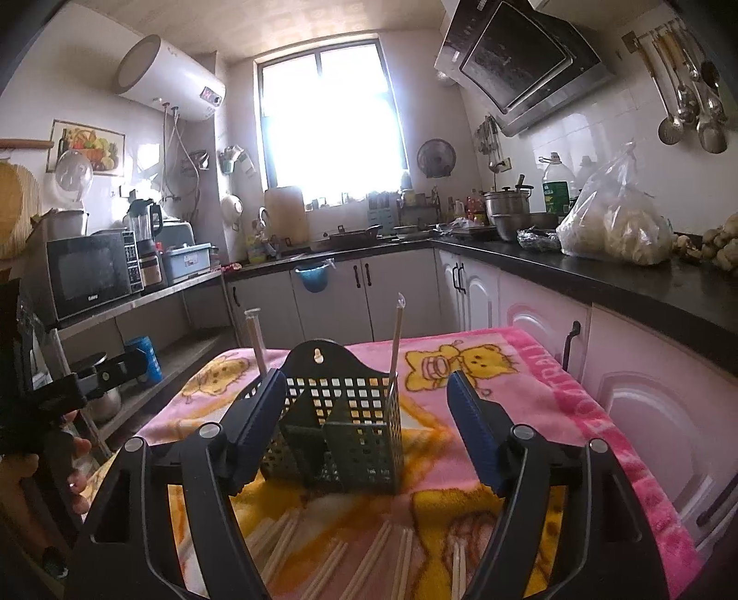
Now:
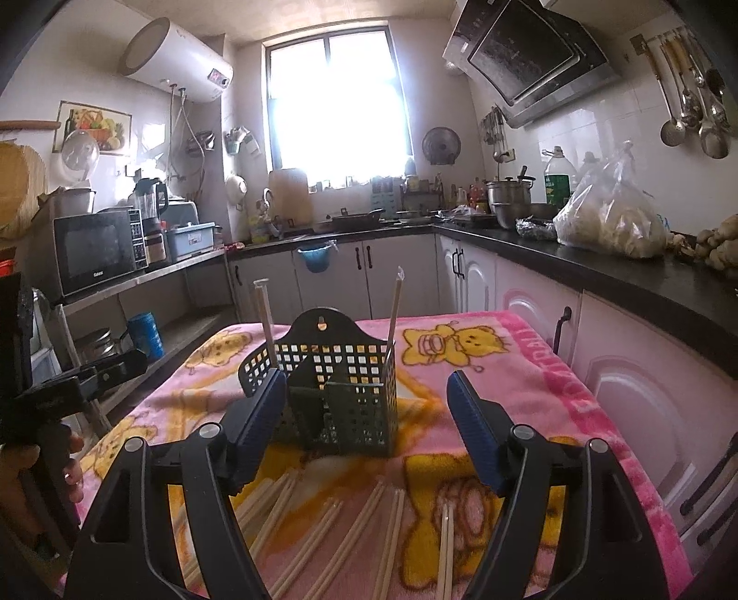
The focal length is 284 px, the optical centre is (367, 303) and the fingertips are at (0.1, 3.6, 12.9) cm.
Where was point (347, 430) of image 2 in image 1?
[348, 465]
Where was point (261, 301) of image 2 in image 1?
[254, 332]
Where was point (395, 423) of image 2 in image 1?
[400, 457]
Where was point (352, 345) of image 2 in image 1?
[351, 378]
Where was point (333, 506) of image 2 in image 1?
[337, 547]
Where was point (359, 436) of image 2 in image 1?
[362, 475]
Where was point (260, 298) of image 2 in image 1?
[252, 328]
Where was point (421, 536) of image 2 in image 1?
[432, 576]
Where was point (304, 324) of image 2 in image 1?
[299, 356]
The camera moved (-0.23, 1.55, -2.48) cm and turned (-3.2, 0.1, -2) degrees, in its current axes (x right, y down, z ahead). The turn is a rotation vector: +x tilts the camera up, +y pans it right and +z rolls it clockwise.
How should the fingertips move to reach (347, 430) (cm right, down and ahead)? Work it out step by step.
In image 1: (348, 465)
Lens distortion: too large to triangulate
Estimated depth ≈ 29.4 cm
Right of the camera ≈ -2.3 cm
Down from the camera ≈ 14.2 cm
Offset = (right, down, depth) - fingertips = (-2.3, 14.2, 29.4) - (0.1, 3.6, 12.9) = (-2.4, 10.6, 16.5) cm
Between the fingers? no
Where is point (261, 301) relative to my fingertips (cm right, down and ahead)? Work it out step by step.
In image 1: (254, 332)
Lens distortion: too large to triangulate
Estimated depth ≈ 35.1 cm
Right of the camera ≈ -13.7 cm
Down from the camera ≈ -0.3 cm
Offset = (right, down, depth) - fingertips = (-13.7, -0.3, 35.1) - (0.1, 3.6, 12.9) = (-13.8, -3.9, 22.2) cm
Between the fingers? no
